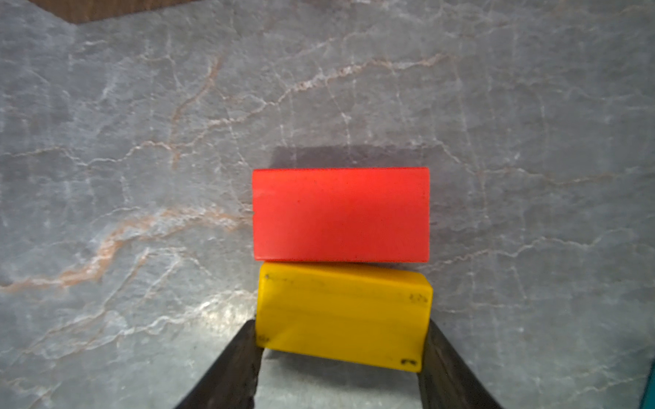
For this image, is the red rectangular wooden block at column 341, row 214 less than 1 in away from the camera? No
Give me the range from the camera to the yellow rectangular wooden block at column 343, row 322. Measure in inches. 3.2 in
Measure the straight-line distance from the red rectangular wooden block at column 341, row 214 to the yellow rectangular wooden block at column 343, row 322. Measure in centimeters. 3.2 cm
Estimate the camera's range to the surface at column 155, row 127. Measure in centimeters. 10.2 cm
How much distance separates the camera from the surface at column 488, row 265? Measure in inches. 3.7 in
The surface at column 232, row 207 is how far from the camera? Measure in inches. 4.0 in
